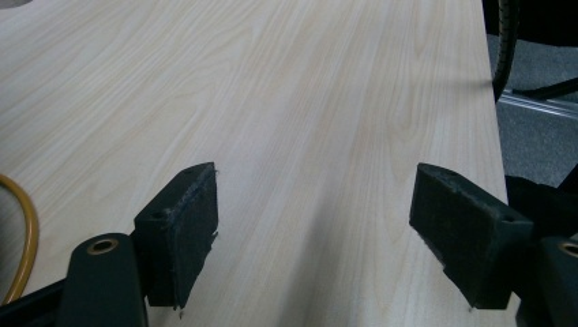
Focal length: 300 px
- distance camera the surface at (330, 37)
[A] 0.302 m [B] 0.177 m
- A
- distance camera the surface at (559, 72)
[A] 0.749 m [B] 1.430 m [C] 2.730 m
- B
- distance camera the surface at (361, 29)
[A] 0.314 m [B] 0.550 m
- A
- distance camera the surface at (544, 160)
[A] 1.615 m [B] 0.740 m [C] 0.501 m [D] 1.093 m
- D
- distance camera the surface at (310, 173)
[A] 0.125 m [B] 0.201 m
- B
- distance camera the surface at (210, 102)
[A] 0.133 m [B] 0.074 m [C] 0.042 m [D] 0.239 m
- D
